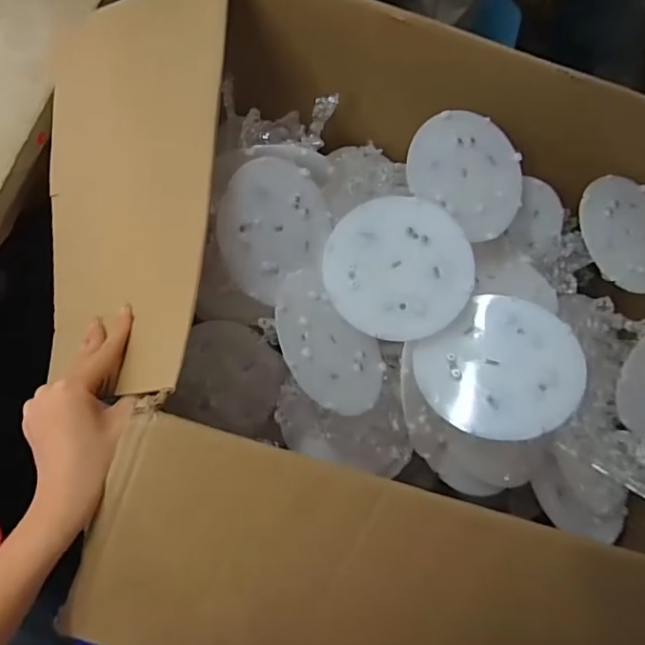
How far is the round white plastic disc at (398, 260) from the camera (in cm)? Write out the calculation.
Edge pixels: (321, 268), (474, 268)
True size ≈ 14.0 cm
Apparent size = 474 - 321 = 153 px
Focal length ≈ 530 px
Depth = focal length * true size / apparent size = 530 * 14.0 / 153 = 48.5 cm
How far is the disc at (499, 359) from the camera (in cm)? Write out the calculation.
Edge pixels: (412, 368), (586, 368)
True size ≈ 14.6 cm
Apparent size = 586 - 412 = 174 px
Depth = focal length * true size / apparent size = 530 * 14.6 / 174 = 44.5 cm
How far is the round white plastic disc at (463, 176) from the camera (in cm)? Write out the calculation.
Edge pixels: (469, 111), (469, 243)
True size ≈ 13.1 cm
Apparent size = 243 - 111 = 132 px
Depth = focal length * true size / apparent size = 530 * 13.1 / 132 = 52.6 cm
